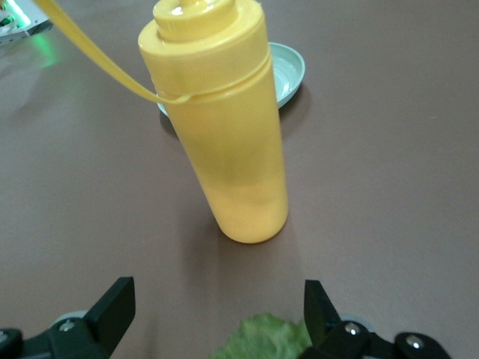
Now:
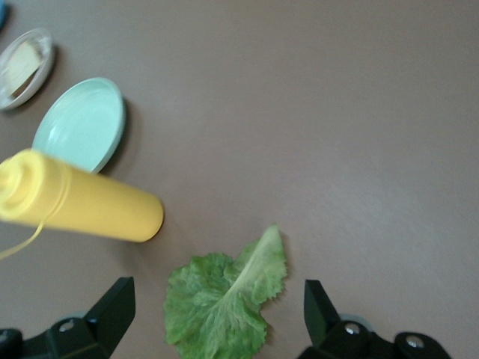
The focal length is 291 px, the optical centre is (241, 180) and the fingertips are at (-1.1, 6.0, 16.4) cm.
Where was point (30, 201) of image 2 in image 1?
[215, 43]
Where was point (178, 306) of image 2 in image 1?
out of view
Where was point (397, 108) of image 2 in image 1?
out of view
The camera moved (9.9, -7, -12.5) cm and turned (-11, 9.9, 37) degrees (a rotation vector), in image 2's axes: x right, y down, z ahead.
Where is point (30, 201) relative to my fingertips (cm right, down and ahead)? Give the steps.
In image 1: (215, 43)
Lens distortion: small
With the camera's turn undone = (215, 43) rotated by (11, -9.9, -37) degrees = (49, 31)
Disparity in y = 31 − 201 = -170 px
Pixels from centre = 31 − 180 = -149 px
Depth = (focal length × move down − pixels from centre × move ahead) ÷ disparity = (291 × (-7) − (-149) × (-12.5)) ÷ (-170) = (-2037 − 1862.5) ÷ (-170) = -3899.5 ÷ (-170) = 22.9 cm
Right of the camera ≈ -16.9 cm
Down from the camera ≈ 1.7 cm
From the fingertips = (right, down, depth) − fingertips = (-16.9, 1.7, 22.9) − (-1.1, 6.0, 16.4) = (-15.8, -4.3, 6.5) cm
Between the fingers? no
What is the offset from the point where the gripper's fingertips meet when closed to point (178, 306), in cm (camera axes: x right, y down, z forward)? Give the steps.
In image 1: out of view, so can't triangulate
Estimated depth ≈ 31.8 cm
Right of the camera = (x − centre x) × depth ÷ focal length = (178 − 241) × 31.8 ÷ 291 = -6.9 cm
Down from the camera = (y − centre y) × depth ÷ focal length = (306 − 180) × 31.8 ÷ 291 = 13.8 cm
From the fingertips = (right, down, depth) − fingertips = (-6.9, 13.8, 31.8) − (-1.1, 6.0, 16.4) = (-5.8, 7.8, 15.4) cm
Between the fingers? no
